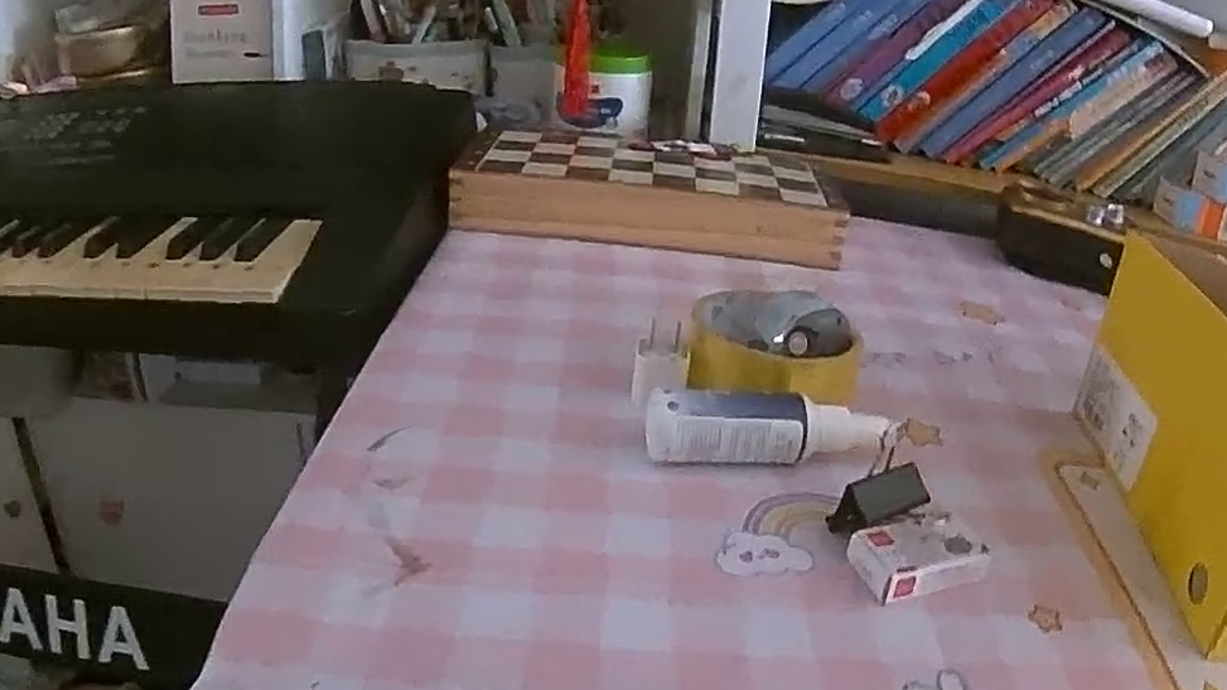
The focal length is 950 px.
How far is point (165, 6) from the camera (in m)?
0.91
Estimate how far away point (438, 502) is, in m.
0.40
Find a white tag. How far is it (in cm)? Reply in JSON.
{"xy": [1110, 406], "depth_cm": 45.5}
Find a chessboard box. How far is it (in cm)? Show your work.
Pixel: (536, 184)
Edges: (452, 172), (846, 215)
Span in the image = sqrt((846 - 452)^2 + (215 - 172)^2) = 396 px
True span ≈ 28.1 cm
Distance from the camera = focal length * true span / span in the image = 950 * 28.1 / 396 = 67.4 cm
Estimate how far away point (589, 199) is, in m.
0.64
